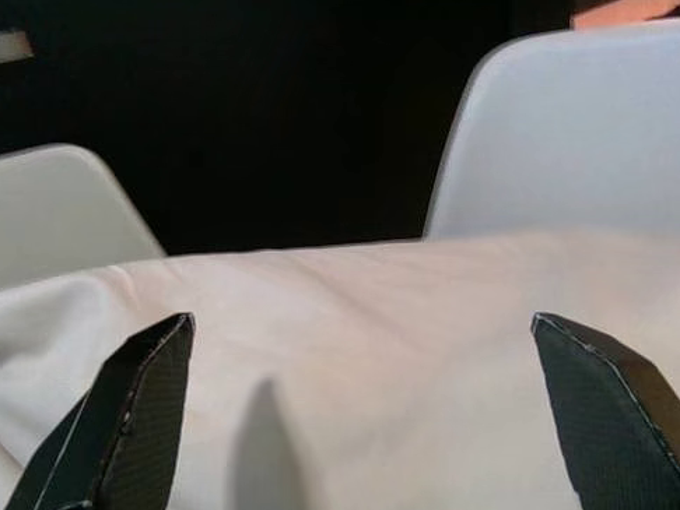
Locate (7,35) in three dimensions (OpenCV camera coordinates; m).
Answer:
(-0.358, -0.237, 0.608)

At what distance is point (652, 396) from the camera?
0.081m

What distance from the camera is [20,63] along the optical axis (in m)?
0.625

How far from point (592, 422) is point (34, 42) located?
2.298 ft

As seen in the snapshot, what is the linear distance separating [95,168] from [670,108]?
1.930ft

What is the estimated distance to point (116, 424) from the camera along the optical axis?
75 millimetres

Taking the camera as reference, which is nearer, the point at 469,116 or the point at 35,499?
the point at 35,499

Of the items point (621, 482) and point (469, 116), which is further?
point (469, 116)

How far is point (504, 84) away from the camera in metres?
0.584

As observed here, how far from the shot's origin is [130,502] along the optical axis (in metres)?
0.074

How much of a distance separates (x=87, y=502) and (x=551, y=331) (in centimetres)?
8.0

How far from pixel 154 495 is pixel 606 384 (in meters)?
0.068

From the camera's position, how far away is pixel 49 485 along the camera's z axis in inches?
2.66

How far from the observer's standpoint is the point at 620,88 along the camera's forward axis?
558mm

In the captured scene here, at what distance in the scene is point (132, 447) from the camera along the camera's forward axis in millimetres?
76

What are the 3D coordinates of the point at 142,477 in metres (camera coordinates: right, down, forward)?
(-0.027, 0.030, 0.078)

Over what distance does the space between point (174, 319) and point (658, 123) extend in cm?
56.7

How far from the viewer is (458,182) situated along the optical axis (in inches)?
23.56

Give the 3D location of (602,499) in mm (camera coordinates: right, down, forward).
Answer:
(39, 36, 87)

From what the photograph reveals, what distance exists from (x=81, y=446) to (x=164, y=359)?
0.021 metres
